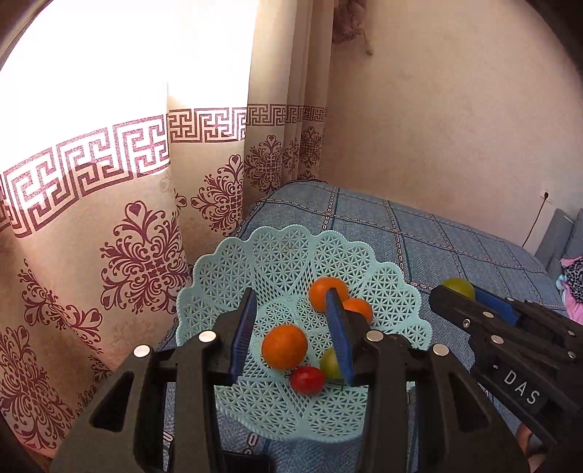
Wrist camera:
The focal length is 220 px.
Between the spot at (359, 364) and the spot at (437, 327), the one that lies farther from the camera is the spot at (437, 327).
The distance from the spot at (307, 263) to the spot at (420, 136) is 100.6 cm.
Along the optical axis, the spot at (307, 263) is offset behind the spot at (117, 217) by 10.6 cm.
From the lens, the spot at (147, 238) is about 18.2 cm away.
The spot at (420, 136) sits 86.4 cm from the camera.
From the viewpoint of this photo, the spot at (418, 130) is 85.2 cm away.
The distance of the spot at (147, 238) from the spot at (437, 327) is about 33.4 cm.
